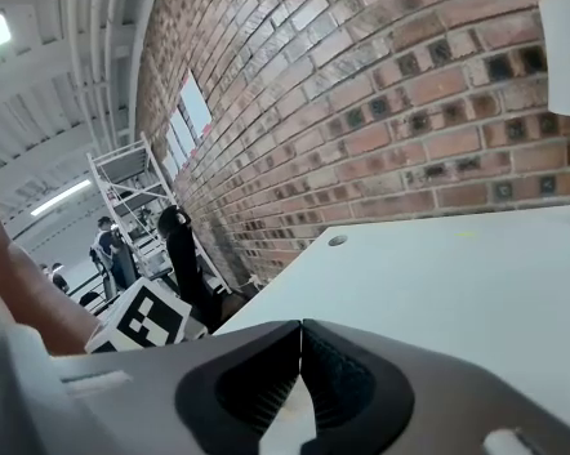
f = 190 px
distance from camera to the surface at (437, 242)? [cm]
32.2 cm
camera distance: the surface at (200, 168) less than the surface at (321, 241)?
Nope
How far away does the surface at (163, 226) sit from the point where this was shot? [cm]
106.7 cm
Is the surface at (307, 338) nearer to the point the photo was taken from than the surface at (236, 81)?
Yep
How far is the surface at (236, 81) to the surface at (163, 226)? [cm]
88.1 cm
